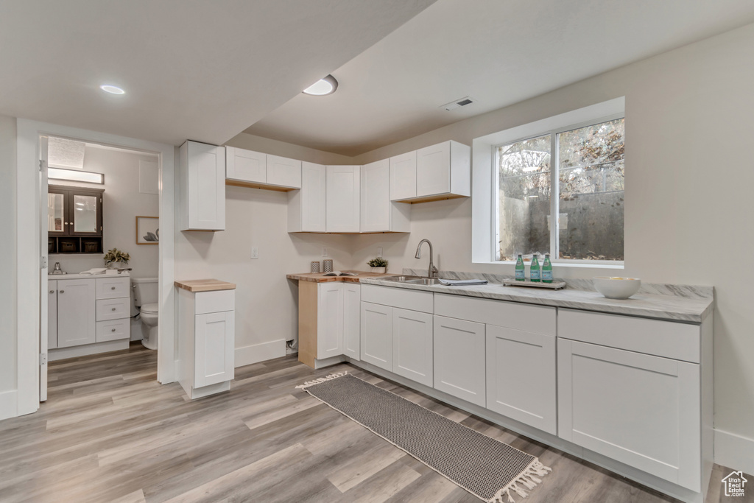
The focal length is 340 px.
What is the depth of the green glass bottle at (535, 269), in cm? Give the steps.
Endpoints: (535, 252), (535, 281)
Physical size ~ 22.4 cm
Size in the image = 281 - 252 = 29 px
Distance from the camera = focal length * physical size / size in the image = 340 * 22.4 / 29 = 262.6 cm
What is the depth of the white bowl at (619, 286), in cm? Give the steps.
Endpoints: (593, 284), (640, 284)
Physical size ~ 26.3 cm
Size in the image = 640 - 593 = 47 px
Distance from the camera = focal length * physical size / size in the image = 340 * 26.3 / 47 = 190.3 cm
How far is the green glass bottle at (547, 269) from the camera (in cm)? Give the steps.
Endpoints: (547, 253), (547, 283)
Physical size ~ 22.3 cm
Size in the image = 283 - 253 = 30 px
Distance from the camera = focal length * physical size / size in the image = 340 * 22.3 / 30 = 252.7 cm
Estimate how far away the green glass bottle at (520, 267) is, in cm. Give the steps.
Endpoints: (519, 253), (520, 281)
Physical size ~ 22.0 cm
Size in the image = sqrt((520 - 519)**2 + (281 - 253)**2) = 28 px
Distance from the camera = focal length * physical size / size in the image = 340 * 22.0 / 28 = 267.1 cm
